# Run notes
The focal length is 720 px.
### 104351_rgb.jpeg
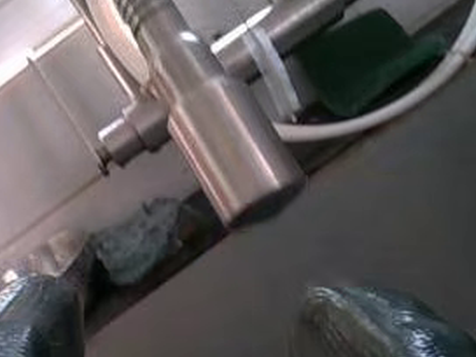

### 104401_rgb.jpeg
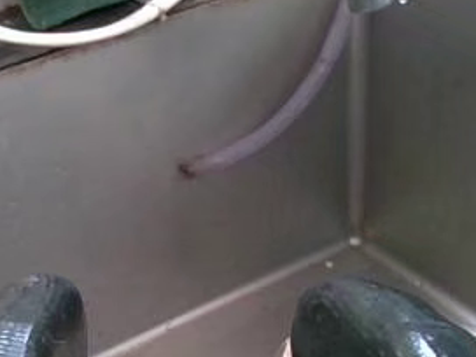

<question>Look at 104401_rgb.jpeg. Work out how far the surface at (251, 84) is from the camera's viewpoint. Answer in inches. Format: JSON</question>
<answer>{"answer_in": 17.5}</answer>
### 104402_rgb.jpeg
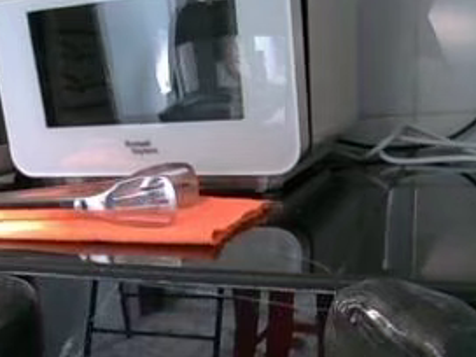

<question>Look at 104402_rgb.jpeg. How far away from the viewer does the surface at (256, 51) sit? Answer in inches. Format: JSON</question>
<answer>{"answer_in": 25.1}</answer>
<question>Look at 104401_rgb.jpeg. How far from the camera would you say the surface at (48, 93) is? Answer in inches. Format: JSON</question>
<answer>{"answer_in": 14.6}</answer>
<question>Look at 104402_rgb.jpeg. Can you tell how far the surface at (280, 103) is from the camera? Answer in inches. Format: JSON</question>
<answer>{"answer_in": 25.3}</answer>
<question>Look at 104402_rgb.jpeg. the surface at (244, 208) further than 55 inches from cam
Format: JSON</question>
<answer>{"answer": false}</answer>
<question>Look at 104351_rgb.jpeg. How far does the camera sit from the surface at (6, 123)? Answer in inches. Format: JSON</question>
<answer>{"answer_in": 16.2}</answer>
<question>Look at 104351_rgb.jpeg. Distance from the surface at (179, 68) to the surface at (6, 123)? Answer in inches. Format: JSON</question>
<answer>{"answer_in": 10.5}</answer>
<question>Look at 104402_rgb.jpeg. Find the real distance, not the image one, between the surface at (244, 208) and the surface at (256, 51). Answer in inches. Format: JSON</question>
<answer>{"answer_in": 5.8}</answer>
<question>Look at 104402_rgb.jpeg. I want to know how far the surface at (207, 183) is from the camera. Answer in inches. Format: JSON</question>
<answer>{"answer_in": 27.0}</answer>
